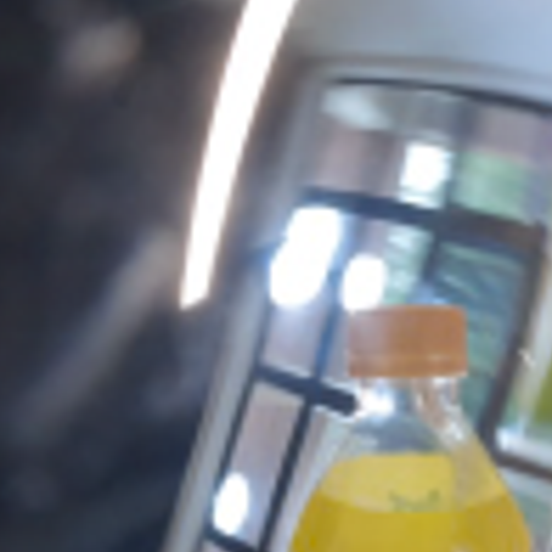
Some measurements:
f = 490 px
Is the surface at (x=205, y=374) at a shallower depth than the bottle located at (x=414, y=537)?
no
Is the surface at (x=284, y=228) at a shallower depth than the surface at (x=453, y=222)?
no
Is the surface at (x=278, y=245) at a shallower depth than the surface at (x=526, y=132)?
no
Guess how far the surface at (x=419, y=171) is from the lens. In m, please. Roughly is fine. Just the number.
3.0
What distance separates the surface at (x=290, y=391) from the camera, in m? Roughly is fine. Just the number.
3.1
